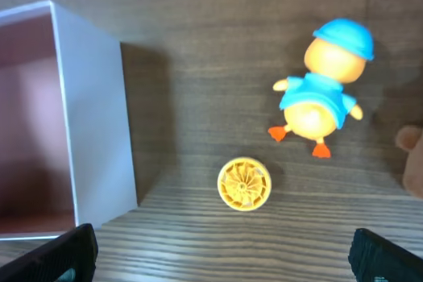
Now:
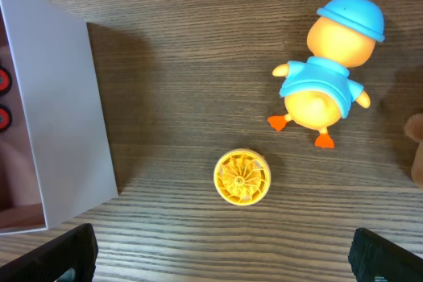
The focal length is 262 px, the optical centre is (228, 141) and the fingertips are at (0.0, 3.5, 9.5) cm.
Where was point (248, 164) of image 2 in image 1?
[250, 171]
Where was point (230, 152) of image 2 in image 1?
[233, 160]
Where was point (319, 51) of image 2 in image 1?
[315, 68]
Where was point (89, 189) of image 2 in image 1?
[111, 192]
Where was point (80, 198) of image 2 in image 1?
[104, 200]
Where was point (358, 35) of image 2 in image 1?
[350, 55]
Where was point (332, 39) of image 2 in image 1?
[326, 57]
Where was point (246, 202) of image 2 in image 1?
[247, 208]
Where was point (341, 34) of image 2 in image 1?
[334, 53]
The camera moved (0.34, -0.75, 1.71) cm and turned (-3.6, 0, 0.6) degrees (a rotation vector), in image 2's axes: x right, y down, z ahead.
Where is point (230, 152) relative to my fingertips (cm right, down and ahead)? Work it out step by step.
Same point in image 1: (233, 160)
Lens distortion: small
With the camera's turn undone = (233, 160) rotated by (3.6, 0, -0.6) degrees = (233, 143)
Disparity in y = 143 - 152 = -9 px, too small to triangulate
Estimated depth ≈ 23.2 cm
Right of the camera = (x - centre x) * depth / focal length = (230 - 228) * 23.2 / 262 = 0.2 cm
Down from the camera = (y - centre y) * depth / focal length = (152 - 141) * 23.2 / 262 = 1.0 cm
From the fingertips = (right, down, depth) - fingertips = (0.2, 1.0, 23.2) - (0.0, 3.5, 9.5) = (0.2, -2.5, 13.7) cm
Between the fingers? no
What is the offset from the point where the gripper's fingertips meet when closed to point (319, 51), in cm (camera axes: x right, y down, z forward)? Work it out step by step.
Same point in image 1: (315, 68)
Lens distortion: small
With the camera's turn undone = (315, 68) rotated by (3.6, 0, -0.6) degrees = (316, 49)
Disparity in x = 316 - 319 = -3 px, too small to triangulate
Estimated depth ≈ 20.6 cm
Right of the camera = (x - centre x) * depth / focal length = (319 - 228) * 20.6 / 262 = 7.2 cm
Down from the camera = (y - centre y) * depth / focal length = (51 - 141) * 20.6 / 262 = -7.1 cm
From the fingertips = (right, down, depth) - fingertips = (7.2, -7.1, 20.6) - (0.0, 3.5, 9.5) = (7.2, -10.6, 11.1) cm
Between the fingers? no
